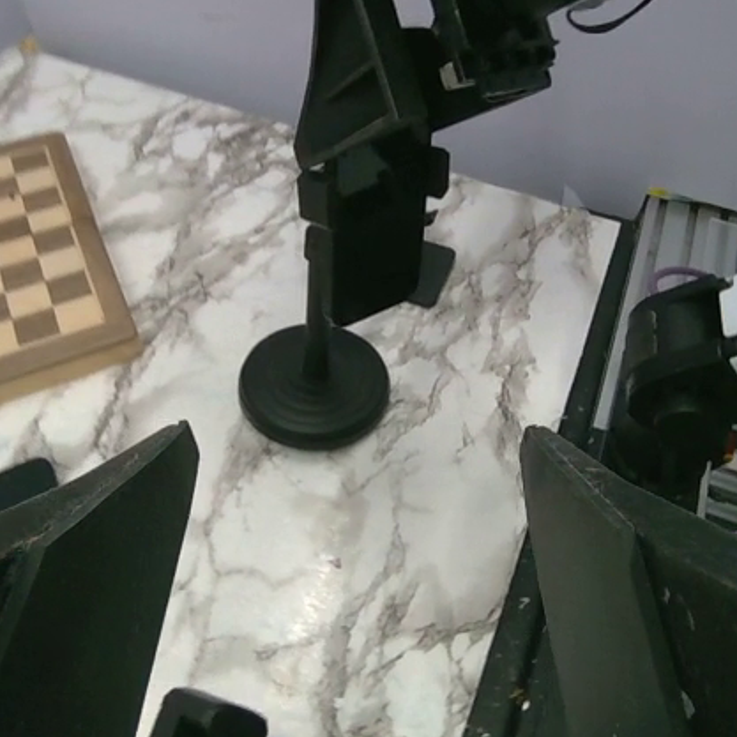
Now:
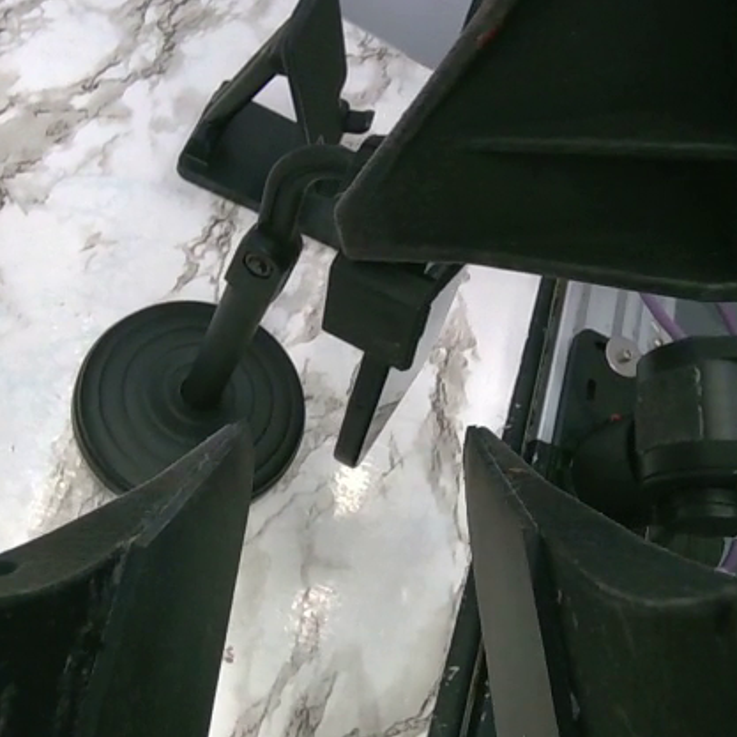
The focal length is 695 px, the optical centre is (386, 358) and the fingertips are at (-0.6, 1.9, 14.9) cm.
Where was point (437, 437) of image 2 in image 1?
[502, 425]
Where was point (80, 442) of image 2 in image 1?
[246, 413]
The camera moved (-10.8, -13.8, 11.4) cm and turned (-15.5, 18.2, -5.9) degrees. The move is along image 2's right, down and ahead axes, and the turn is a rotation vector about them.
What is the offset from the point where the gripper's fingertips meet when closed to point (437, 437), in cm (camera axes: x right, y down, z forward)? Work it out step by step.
In image 1: (502, 425)
Lens distortion: small
With the camera's turn undone = (502, 425) rotated by (15.5, -18.2, 5.9) degrees = (281, 234)
Disparity in y = 234 - 437 = -203 px
Pixels from centre = 234 - 358 = -124 px
Depth = (focal length · move down - pixels from centre · move ahead) / disparity = (695 · (-13.8) - (-124) · 11.4) / (-203) = (-9591 - (-1413.6)) / (-203) = -8177.4 / (-203) = 40.3 cm
Right of the camera = (x - centre x) · depth / focal length = (437 - 386) · 40.3 / 695 = 3.0 cm
Down from the camera = (y - centre y) · depth / focal length = (437 - 358) · 40.3 / 695 = 4.6 cm
From the fingertips = (right, down, depth) - fingertips = (3.0, 4.6, 40.3) - (-0.6, 1.9, 14.9) = (3.6, 2.7, 25.4) cm
Is that point where the fingertips would close? no
